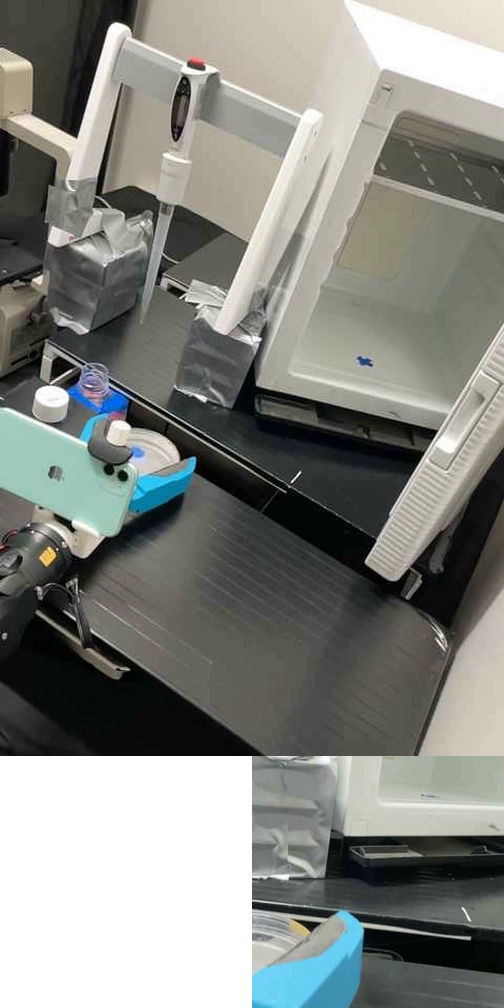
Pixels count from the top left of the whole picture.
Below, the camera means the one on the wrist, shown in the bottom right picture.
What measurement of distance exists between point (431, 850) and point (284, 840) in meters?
0.18

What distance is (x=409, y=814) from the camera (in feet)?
1.28

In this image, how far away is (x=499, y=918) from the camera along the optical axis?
31.1 centimetres

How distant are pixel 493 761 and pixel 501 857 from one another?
22.3cm

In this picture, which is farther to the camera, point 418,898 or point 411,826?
point 411,826

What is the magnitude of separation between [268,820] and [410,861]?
144 mm

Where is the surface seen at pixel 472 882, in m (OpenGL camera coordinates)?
(0.100, 0.000, -0.394)

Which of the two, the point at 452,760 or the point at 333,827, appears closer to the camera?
the point at 333,827

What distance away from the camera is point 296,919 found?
0.29 meters

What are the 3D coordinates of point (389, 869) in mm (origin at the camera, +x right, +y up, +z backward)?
(12, 14, -402)

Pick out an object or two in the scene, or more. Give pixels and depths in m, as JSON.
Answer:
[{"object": "silver block", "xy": [281, 822], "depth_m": 0.326}]

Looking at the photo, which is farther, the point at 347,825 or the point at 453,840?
the point at 453,840

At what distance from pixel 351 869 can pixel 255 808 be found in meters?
0.12

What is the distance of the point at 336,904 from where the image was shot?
30.1 centimetres

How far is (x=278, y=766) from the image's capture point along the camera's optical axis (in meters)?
0.31

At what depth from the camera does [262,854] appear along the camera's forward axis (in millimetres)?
331

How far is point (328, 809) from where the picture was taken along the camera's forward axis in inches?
13.09

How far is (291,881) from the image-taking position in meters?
0.34
